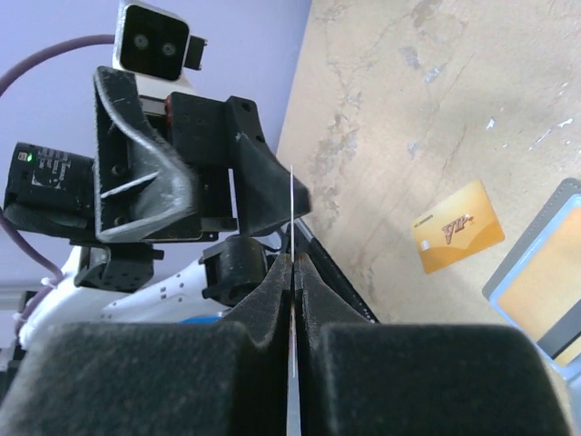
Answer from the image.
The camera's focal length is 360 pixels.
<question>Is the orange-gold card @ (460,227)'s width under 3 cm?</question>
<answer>No</answer>
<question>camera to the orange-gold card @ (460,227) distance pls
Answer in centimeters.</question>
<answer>Around 29.9 cm</answer>
